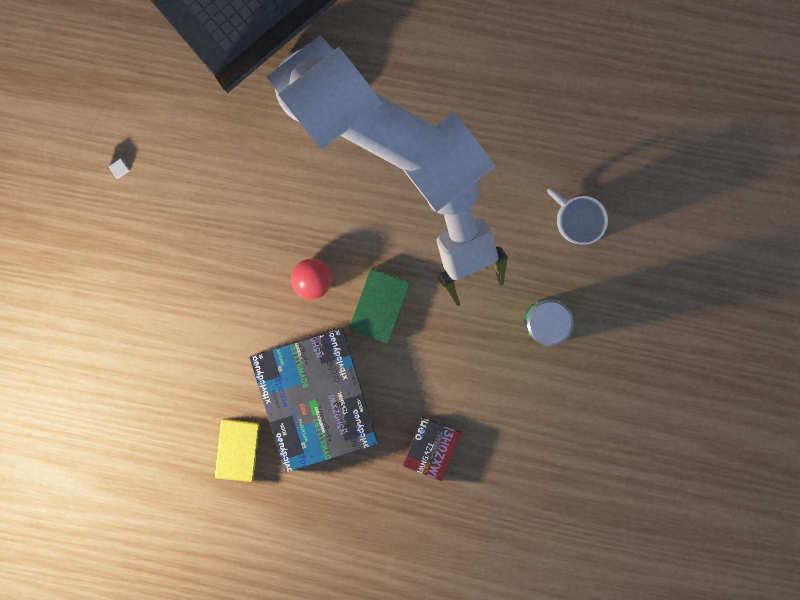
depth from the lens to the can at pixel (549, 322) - 4.70 m
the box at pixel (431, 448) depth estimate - 4.78 m
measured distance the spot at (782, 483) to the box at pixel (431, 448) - 0.58 m
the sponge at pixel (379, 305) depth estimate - 4.78 m
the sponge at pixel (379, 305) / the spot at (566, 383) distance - 0.33 m
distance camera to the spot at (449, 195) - 4.24 m
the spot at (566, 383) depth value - 4.81 m
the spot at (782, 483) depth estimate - 4.82 m
